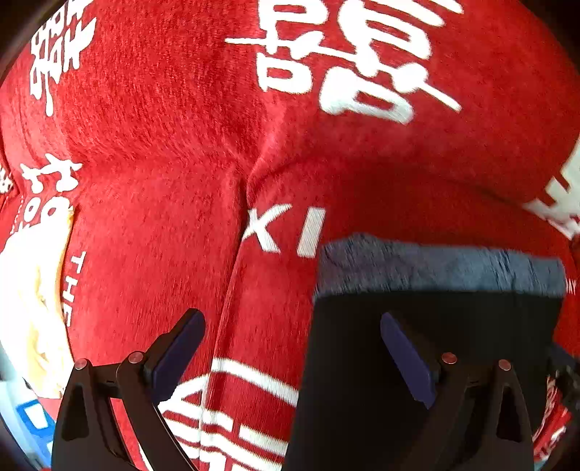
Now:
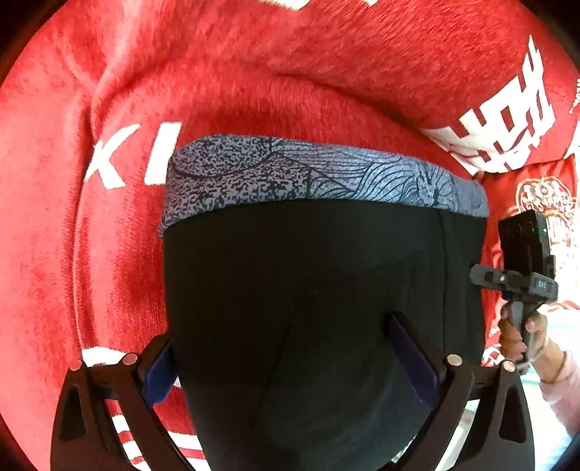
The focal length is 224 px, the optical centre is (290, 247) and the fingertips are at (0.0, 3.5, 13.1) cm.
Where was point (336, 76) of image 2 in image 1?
[441, 171]
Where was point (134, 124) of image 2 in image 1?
[286, 204]
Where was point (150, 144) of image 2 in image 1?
[301, 223]
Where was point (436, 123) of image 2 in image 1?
[526, 198]
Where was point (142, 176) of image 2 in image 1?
[295, 248]
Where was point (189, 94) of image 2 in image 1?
[329, 184]
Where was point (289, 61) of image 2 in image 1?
[405, 161]
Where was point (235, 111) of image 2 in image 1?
[367, 202]
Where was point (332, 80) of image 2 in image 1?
[438, 174]
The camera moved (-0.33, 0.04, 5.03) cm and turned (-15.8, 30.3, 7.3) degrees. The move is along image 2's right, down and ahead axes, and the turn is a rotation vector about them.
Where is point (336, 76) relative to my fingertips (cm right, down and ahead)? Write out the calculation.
In image 1: (441, 171)
Lens distortion: too large to triangulate
Depth by eye ≈ 13.5 cm
Right of the camera ≈ 3.6 cm
Down from the camera ≈ -13.4 cm
Offset = (right, down, depth) − fingertips = (3.6, -13.4, 13.5) − (0.0, 3.5, 13.1) = (3.6, -16.9, 0.4) cm
Would closing now pinch that exact spot? no
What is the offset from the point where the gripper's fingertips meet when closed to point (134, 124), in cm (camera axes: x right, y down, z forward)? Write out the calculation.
In image 1: (286, 204)
Lens distortion: too large to triangulate
Depth by eye ≈ 11.2 cm
Right of the camera ≈ -11.1 cm
Down from the camera ≈ -8.7 cm
Offset = (right, down, depth) − fingertips = (-11.1, -8.7, 11.2) − (0.0, 3.5, 13.1) = (-11.1, -12.2, -1.9) cm
Would closing now pinch that exact spot? no
